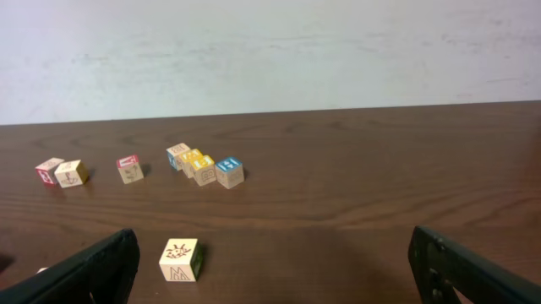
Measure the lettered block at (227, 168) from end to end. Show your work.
Physical size ~ 4.1 cm
Edge pixels: (223, 159), (236, 185)
Apparent size = sqrt((236 - 223)**2 + (185 - 159)**2) = 29 px
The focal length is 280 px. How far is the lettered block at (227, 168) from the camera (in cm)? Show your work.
Distance from the camera = focal length * physical size / apparent size = 280 * 4.1 / 29 = 39.6 cm
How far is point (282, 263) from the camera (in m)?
0.282
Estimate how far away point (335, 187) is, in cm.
38.1
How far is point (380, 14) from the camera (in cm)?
49.4
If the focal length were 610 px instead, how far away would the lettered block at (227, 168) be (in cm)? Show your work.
Distance from the camera = focal length * physical size / apparent size = 610 * 4.1 / 29 = 86.2 cm
